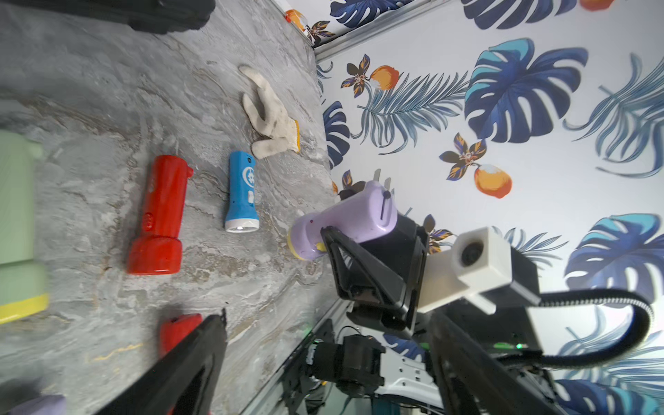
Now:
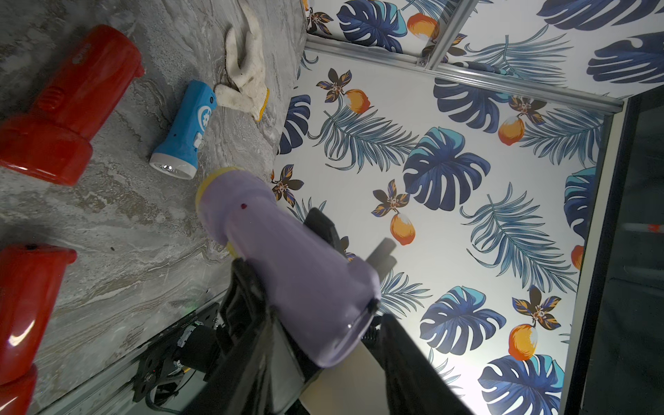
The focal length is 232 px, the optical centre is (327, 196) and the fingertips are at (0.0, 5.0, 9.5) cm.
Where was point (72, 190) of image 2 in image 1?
[185, 272]
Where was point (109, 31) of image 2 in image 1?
[162, 158]
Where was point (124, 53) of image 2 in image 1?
[175, 167]
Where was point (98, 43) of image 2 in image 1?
[158, 170]
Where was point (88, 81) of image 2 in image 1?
[161, 199]
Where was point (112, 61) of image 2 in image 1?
[169, 177]
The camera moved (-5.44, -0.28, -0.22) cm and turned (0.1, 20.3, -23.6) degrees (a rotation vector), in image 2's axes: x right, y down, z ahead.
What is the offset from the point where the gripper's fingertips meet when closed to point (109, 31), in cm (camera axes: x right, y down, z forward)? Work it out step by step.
In image 1: (162, 158)
Lens distortion: small
With the camera's turn undone = (162, 158) rotated by (-0.1, -20.3, 23.6) degrees = (39, 33)
Disparity in x = 39 − 109 = -70 px
Pixels from centre = 39 − 327 = -288 px
Depth = (focal length × move right − pixels from centre × move ahead) / disparity = (232 × (-5.44) − (-288) × (-0.22)) / (-70) = (-1262.08 − 63.36) / (-70) = -1325.44 / (-70) = 18.9 cm
Right of the camera ≈ -17.9 cm
Down from the camera ≈ -12.6 cm
Offset = (right, down, depth) − fingertips = (-17.9, -12.6, 18.9) − (0.0, 5.0, 9.5) = (-17.9, -17.6, 9.4) cm
Between the fingers? no
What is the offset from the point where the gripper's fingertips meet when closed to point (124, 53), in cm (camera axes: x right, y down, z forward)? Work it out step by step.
In image 1: (175, 167)
Lens distortion: small
With the camera's turn undone = (175, 167) rotated by (-0.1, -20.3, 23.6) degrees = (56, 55)
Disparity in x = 56 − 124 = -68 px
Pixels from centre = 56 − 327 = -271 px
Depth = (focal length × move right − pixels from centre × move ahead) / disparity = (232 × (-5.44) − (-271) × (-0.22)) / (-68) = (-1262.08 − 59.62) / (-68) = -1321.7 / (-68) = 19.4 cm
Right of the camera ≈ -17.0 cm
Down from the camera ≈ -11.3 cm
Offset = (right, down, depth) − fingertips = (-17.0, -11.3, 19.4) − (0.0, 5.0, 9.5) = (-17.0, -16.3, 9.9) cm
Between the fingers? no
